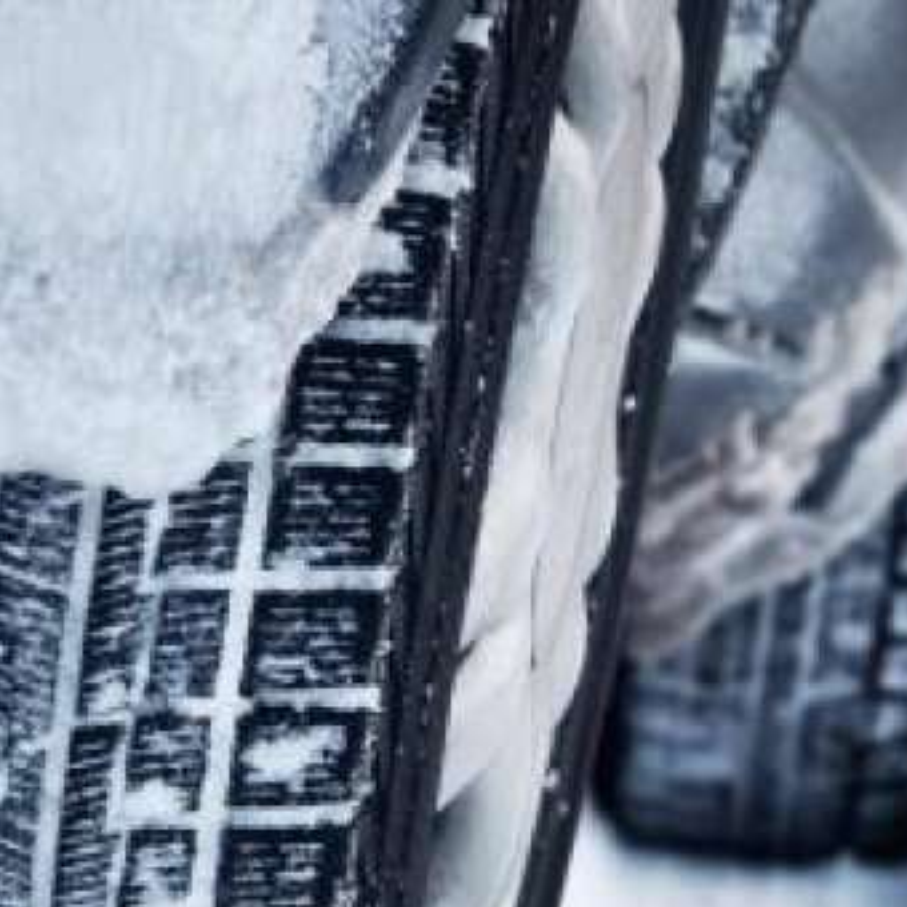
> Ranking the tread block at pixel (316,641) and the car tire at pixel (817,678) by distance from the camera, which comes out farther?
the car tire
> Any idea how wide the tread block at pixel (316,641) is?
0.04 m
> How far is the tread block at pixel (316,641) away from the car tire at pixel (817,678)?
1.17 m
